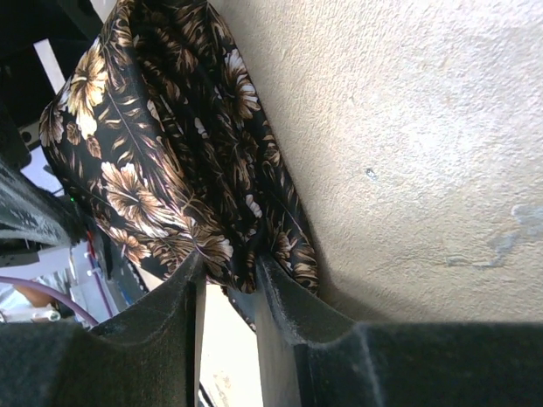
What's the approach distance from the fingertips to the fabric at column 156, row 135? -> That'd be 0.3 inches.
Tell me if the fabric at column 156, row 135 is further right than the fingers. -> No
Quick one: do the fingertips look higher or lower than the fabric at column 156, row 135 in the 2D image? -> The fingertips are lower in the 2D image.
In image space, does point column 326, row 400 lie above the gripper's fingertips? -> No.
